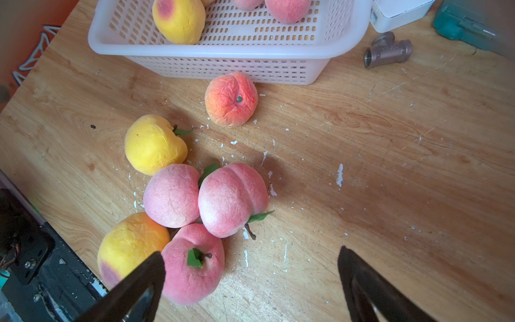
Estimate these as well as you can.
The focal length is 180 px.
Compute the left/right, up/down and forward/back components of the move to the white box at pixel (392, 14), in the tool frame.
Right 7.5 inches; up 5.6 inches; forward 9.5 inches.
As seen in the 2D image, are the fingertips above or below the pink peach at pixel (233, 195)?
Below.
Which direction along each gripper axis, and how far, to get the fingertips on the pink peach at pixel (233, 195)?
Left 0.8 inches; down 1.0 inches; forward 3.3 inches.
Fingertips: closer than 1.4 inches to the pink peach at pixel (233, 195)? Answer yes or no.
No.
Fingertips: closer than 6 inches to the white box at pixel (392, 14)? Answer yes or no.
No.
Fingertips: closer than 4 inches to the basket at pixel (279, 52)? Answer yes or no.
No.
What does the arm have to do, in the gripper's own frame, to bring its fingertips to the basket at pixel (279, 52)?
Right 1.0 inches; up 3.7 inches; forward 5.2 inches.
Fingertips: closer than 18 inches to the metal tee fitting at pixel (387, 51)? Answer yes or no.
Yes.
